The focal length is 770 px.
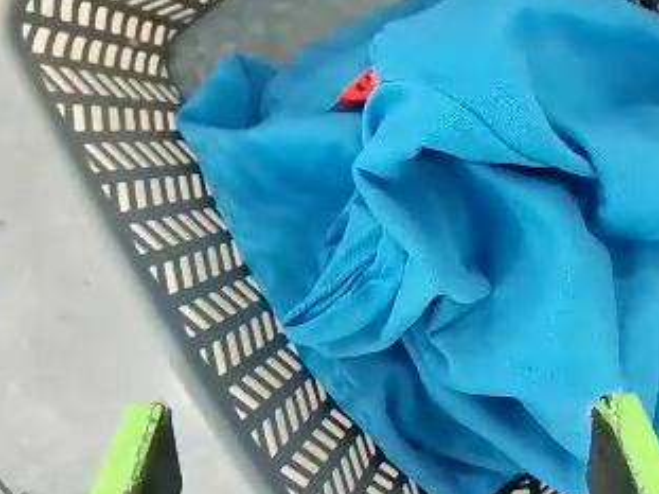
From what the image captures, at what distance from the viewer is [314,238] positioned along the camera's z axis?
0.32m

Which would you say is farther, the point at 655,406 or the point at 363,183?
the point at 655,406

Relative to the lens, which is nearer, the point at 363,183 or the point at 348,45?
the point at 363,183

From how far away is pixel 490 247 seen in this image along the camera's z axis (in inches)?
9.46

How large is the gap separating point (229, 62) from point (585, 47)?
0.17m

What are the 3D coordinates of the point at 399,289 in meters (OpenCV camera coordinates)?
(0.022, 0.014, 0.247)

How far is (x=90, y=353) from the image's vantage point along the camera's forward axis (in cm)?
142.6

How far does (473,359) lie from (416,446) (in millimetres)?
84

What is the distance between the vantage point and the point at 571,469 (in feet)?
0.91

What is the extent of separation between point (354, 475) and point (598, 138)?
0.575ft

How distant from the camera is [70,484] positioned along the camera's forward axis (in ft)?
4.88

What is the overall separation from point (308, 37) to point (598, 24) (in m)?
0.16

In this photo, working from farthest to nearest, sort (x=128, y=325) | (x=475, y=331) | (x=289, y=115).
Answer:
(x=128, y=325) → (x=289, y=115) → (x=475, y=331)

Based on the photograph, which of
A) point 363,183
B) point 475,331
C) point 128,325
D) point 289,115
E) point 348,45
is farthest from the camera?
point 128,325

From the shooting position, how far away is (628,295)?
24.9 centimetres

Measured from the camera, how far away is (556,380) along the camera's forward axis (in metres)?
0.24

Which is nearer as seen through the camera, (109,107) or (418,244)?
(418,244)

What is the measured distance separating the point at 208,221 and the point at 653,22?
196mm

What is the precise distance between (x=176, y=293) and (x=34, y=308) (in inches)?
50.84

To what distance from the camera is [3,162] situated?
4.672 feet

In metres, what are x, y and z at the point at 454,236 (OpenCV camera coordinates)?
(0.038, -0.003, 0.236)

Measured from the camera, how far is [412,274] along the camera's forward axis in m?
0.23

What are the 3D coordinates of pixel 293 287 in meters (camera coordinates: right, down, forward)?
(-0.015, 0.017, 0.324)
